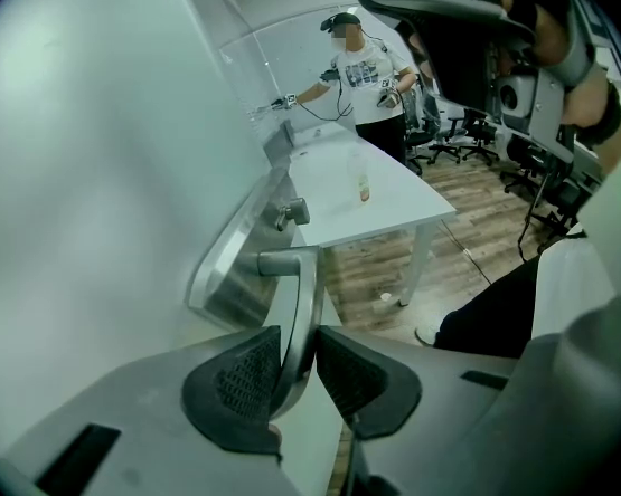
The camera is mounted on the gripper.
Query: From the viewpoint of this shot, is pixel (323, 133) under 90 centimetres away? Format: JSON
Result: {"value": false}
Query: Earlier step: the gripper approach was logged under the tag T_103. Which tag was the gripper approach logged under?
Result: T_103
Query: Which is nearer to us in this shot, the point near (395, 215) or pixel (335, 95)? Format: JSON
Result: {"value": "point near (395, 215)"}
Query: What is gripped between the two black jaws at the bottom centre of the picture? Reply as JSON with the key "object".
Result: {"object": "metal lever handle"}
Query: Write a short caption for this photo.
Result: Gripper holding a metal handle
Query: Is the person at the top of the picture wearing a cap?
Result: Yes, a dark cap.
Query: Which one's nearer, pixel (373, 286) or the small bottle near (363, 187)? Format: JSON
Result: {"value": "small bottle near (363, 187)"}
